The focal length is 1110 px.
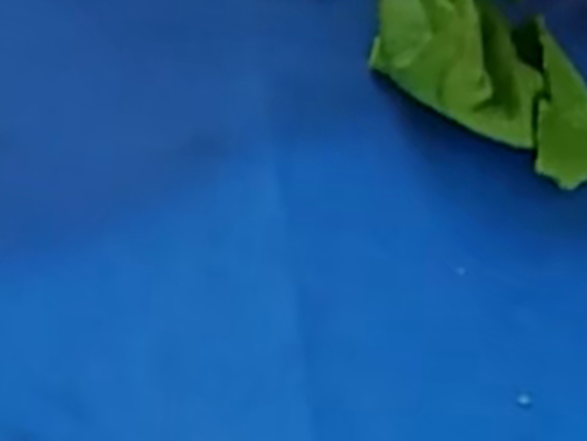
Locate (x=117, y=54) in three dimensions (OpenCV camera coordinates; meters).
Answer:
(-0.073, -0.069, 0.456)

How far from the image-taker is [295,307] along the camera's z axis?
1.371 ft

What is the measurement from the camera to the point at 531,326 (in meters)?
0.426

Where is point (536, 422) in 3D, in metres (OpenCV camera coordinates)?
(0.084, 0.071, 0.405)

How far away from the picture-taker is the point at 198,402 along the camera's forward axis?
1.290ft

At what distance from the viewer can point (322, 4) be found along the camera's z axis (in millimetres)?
495

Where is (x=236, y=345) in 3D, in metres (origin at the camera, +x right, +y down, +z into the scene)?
(-0.021, 0.046, 0.407)

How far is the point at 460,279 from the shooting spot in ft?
1.418

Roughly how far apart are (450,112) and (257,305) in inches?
4.52

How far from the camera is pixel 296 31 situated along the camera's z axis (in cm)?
48.0

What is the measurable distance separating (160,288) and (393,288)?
8.8 cm

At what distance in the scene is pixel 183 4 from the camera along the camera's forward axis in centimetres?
47.6

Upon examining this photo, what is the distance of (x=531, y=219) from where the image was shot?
447mm

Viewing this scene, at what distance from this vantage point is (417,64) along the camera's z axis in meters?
0.459

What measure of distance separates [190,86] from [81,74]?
0.045 meters

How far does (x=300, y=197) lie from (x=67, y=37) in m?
0.119
